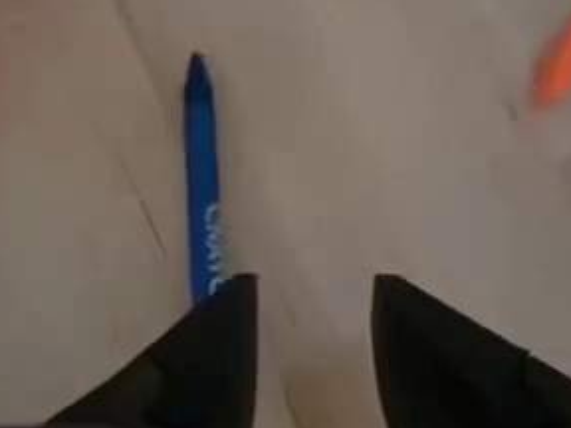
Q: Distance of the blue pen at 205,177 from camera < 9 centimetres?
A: Nope
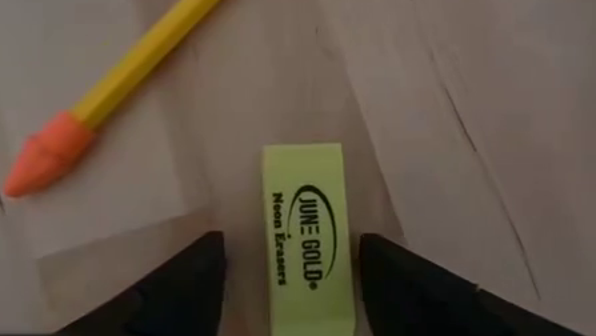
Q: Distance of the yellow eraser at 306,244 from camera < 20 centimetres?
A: Yep
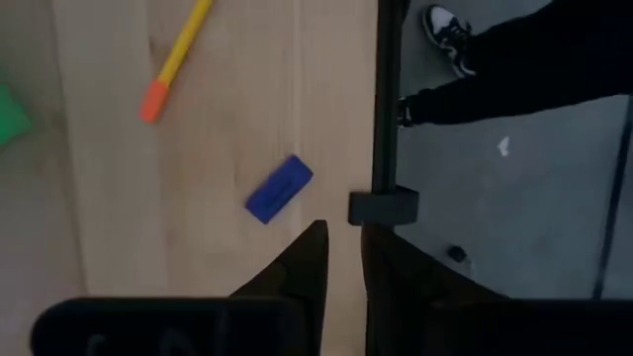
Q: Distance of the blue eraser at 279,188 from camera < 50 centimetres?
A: Yep
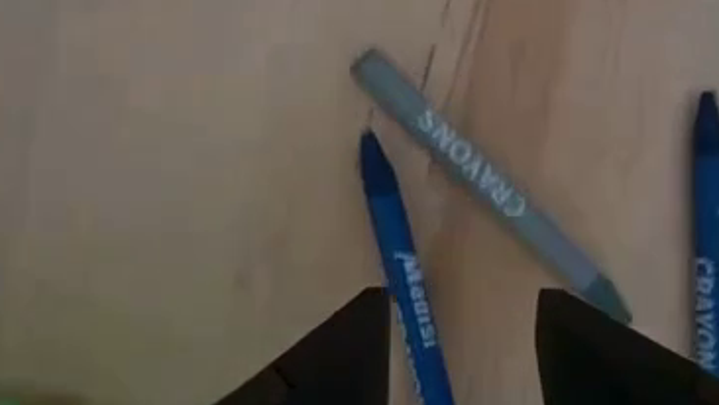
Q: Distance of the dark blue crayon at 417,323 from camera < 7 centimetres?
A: Nope
